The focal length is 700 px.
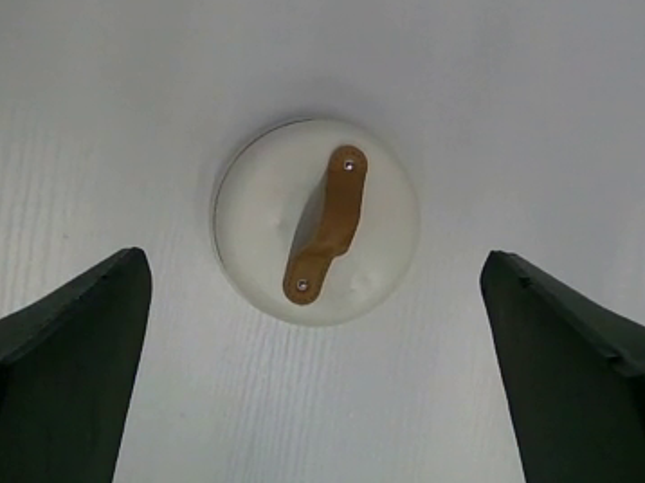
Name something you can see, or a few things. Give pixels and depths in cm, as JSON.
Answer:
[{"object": "brown stick handle", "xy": [325, 224], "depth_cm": 33.8}]

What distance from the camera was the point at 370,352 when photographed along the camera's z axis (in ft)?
1.288

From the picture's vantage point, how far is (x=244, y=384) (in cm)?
38.0

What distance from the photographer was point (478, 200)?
394 millimetres

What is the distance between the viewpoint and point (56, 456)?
0.331ft

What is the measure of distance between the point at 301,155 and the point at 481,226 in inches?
4.55

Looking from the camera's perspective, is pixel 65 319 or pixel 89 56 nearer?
pixel 65 319

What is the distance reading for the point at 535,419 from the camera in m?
0.121

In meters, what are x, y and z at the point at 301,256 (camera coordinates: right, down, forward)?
(-0.010, 0.007, 0.346)

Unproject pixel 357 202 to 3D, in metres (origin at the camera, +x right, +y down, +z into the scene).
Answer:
(0.017, -0.019, 0.343)

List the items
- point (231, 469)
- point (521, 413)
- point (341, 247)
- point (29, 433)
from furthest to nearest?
point (231, 469) > point (341, 247) > point (521, 413) > point (29, 433)

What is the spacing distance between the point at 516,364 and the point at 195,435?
0.910ft

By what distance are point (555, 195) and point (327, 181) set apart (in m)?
0.144

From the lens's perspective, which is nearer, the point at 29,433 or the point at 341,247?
the point at 29,433

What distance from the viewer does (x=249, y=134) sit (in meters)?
0.362

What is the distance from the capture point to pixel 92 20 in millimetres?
338

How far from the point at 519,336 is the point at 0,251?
0.949 feet

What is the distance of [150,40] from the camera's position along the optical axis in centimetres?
34.5
